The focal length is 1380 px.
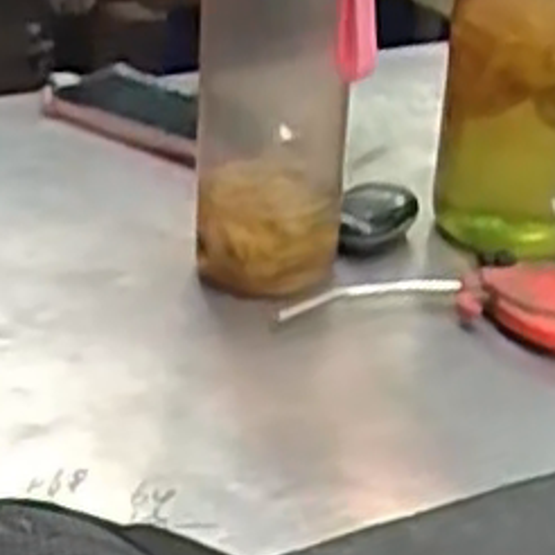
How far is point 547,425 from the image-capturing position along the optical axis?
573 millimetres

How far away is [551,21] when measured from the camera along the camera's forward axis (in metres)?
0.695

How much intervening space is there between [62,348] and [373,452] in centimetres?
15.4

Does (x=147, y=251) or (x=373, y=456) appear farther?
(x=147, y=251)

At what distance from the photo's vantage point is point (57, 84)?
2.850ft

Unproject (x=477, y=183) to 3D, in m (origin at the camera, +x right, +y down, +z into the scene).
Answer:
(0.107, -0.050, 0.744)

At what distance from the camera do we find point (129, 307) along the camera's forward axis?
65.2 cm

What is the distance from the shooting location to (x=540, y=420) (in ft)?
1.891

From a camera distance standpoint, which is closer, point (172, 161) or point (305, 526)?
point (305, 526)

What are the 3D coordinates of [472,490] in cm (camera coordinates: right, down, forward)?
(7.4, 8.1, 52.8)

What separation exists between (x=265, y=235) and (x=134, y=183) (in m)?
0.152

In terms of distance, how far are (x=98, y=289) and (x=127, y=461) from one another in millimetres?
143

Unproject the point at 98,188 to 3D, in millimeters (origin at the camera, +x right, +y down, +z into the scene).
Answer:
(-100, -50, 770)

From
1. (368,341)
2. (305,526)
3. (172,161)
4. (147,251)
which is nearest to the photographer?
(305,526)

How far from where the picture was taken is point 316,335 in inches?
25.01

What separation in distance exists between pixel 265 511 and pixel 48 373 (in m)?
0.131

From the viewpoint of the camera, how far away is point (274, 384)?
1.909 ft

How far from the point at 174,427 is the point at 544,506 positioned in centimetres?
15.1

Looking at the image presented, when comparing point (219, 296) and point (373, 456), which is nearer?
point (373, 456)

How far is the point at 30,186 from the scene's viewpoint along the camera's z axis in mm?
758

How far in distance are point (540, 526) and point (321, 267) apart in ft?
0.687

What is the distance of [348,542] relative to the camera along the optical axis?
49.2 centimetres

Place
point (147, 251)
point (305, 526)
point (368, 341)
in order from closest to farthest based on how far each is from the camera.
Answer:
point (305, 526), point (368, 341), point (147, 251)
